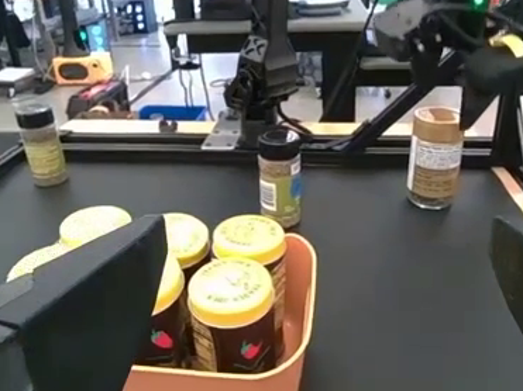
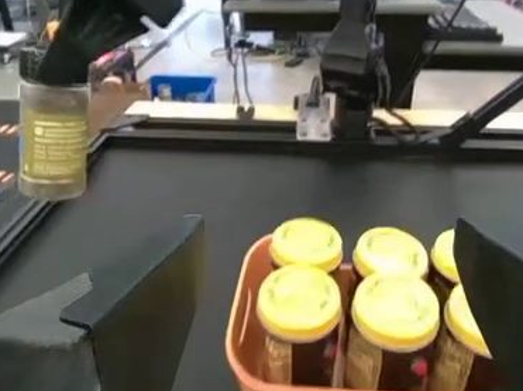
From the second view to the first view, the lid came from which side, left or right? right
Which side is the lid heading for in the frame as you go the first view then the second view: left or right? right
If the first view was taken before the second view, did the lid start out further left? yes
